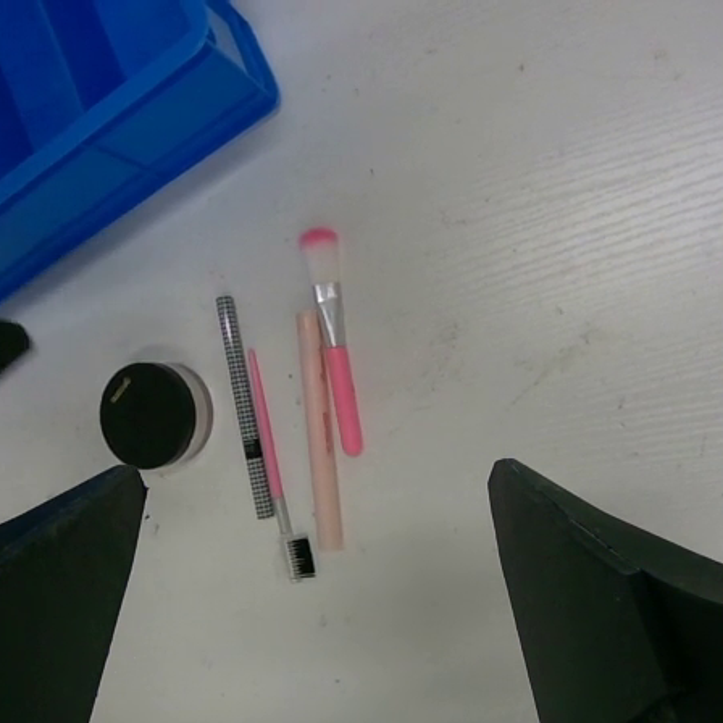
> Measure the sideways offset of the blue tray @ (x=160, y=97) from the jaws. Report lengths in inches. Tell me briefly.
3.1in left, approximately.
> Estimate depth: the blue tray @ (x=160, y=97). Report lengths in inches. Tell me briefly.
Estimated at 11.9in.
